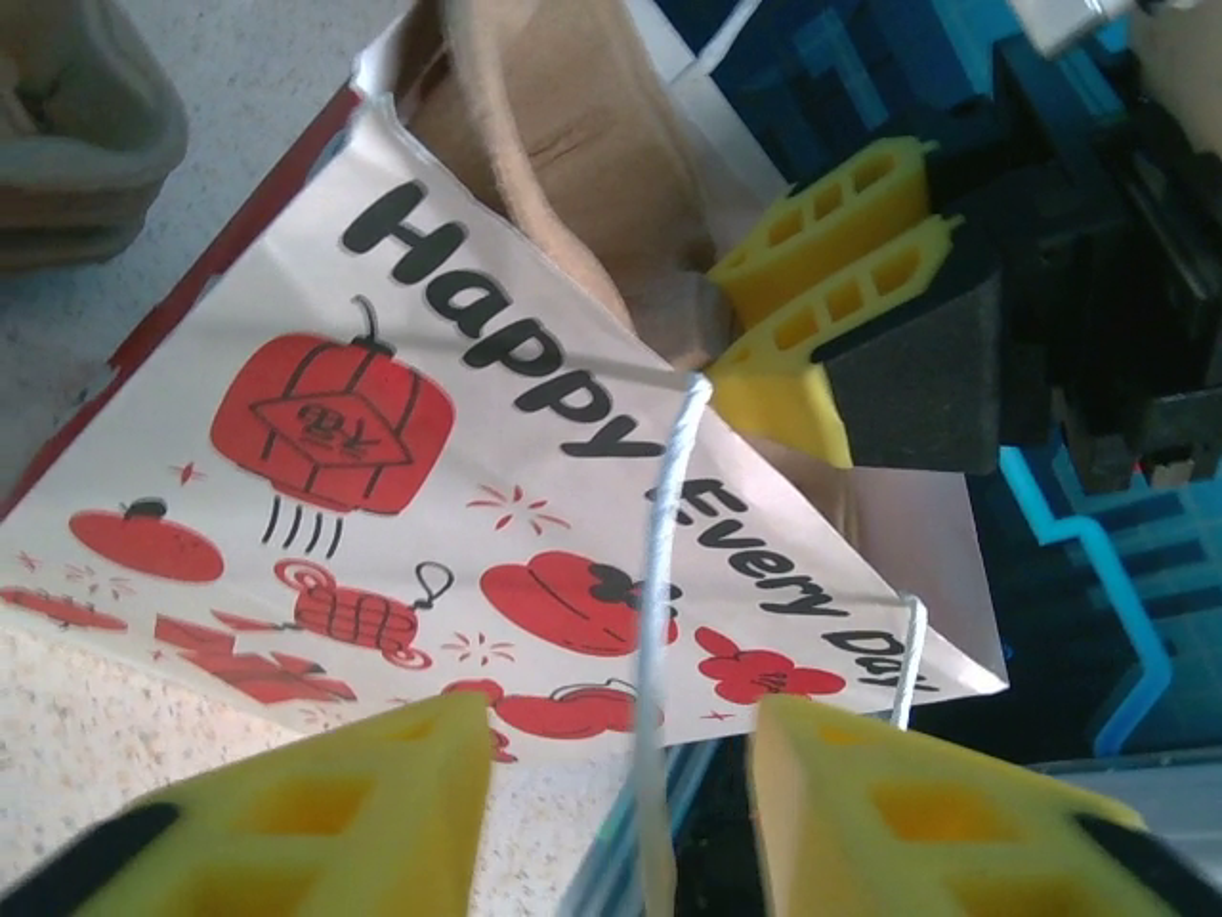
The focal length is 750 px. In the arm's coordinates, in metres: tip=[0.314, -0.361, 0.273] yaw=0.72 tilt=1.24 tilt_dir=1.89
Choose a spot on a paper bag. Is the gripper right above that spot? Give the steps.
Paper bag: pixel (363, 495)
Spot straight below the gripper: (28, 852)
Error right in the image ≈ -0.003 m
Error up in the image ≈ 0.064 m
Image right, in the arm's axes = (cos(yaw), sin(yaw)) = (cos(0.72), sin(0.72)) = (0.752, 0.659)
Image up, in the arm's axes = (-sin(yaw), cos(yaw)) = (-0.659, 0.752)
Move = error right * image right + error up * image up = -0.003 * (0.752, 0.659) + 0.064 * (-0.659, 0.752) = (-0.044, 0.046) m
Goal = tip + move = (0.314, -0.361) + (-0.044, 0.046) = (0.270, -0.315) m
Distance to move = sqrt((-0.044)^2 + 0.046^2) = 0.064 m
Lined up (within 0.02 m)? 0.064 >= 0.02, so no
